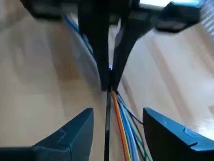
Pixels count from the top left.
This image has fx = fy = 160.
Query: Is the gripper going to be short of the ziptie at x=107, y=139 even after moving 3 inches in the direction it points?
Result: No.
